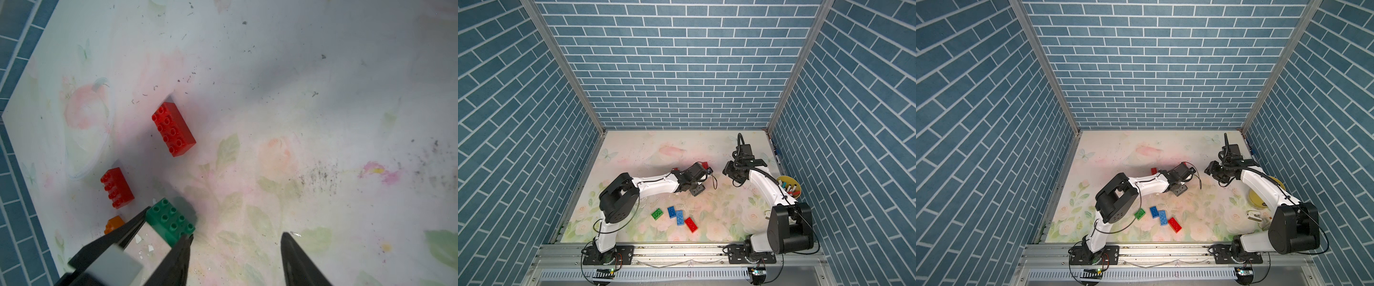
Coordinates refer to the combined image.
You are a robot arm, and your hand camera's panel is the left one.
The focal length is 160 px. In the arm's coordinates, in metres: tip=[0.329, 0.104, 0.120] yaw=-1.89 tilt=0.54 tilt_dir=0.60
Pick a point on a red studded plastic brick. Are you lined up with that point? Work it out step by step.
Red studded plastic brick: at (174, 132)
Spot straight below the gripper: (271, 180)
Error right in the image ~ -0.130 m
Error up in the image ~ 0.051 m
Image right, in the arm's axes = (cos(yaw), sin(yaw)) = (cos(-1.89), sin(-1.89)) = (-0.314, -0.949)
Image up, in the arm's axes = (-sin(yaw), cos(yaw)) = (0.949, -0.314)
Move = error right * image right + error up * image up = -0.130 * (-0.314, -0.949) + 0.051 * (0.949, -0.314) = (0.089, 0.107) m
New position = tip + move = (0.329, 0.104) + (0.089, 0.107) = (0.418, 0.211) m
Length of the move = sqrt(0.089**2 + 0.107**2) = 0.139 m
Lined up (within 0.02 m)? 0.139 >= 0.02, so no
